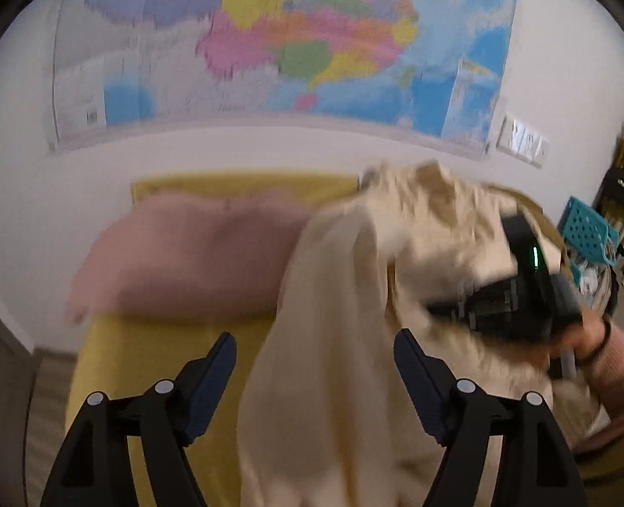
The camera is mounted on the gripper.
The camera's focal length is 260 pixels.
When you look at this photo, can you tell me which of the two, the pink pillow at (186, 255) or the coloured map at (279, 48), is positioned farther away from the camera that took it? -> The coloured map
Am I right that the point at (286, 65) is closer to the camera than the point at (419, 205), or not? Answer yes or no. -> Yes
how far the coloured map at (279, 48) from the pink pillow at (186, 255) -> Approx. 32.9 centimetres
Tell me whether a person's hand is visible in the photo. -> Yes, a hand is visible.
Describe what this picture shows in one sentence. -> A black two-fingered gripper faces a yellow-covered bed or seat with a pink cushion and a heap of cream fabric, while a person's hand holds a black device on the right and a colourful map hangs on the wall behind.
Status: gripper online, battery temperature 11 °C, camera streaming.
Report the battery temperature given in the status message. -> 11 °C.
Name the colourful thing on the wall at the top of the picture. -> A map.
